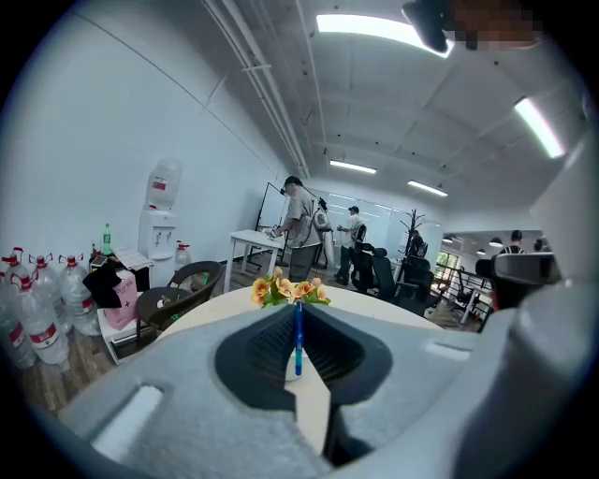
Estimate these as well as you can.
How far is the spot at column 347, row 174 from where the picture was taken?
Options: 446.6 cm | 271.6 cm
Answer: 446.6 cm
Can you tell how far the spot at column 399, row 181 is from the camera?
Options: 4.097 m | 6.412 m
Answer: 4.097 m
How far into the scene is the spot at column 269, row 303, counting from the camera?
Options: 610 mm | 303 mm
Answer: 303 mm
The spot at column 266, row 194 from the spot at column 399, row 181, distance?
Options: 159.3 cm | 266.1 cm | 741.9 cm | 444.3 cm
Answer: 444.3 cm
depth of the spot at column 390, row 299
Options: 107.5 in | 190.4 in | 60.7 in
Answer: 60.7 in
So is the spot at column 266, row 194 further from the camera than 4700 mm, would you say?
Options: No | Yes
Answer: No
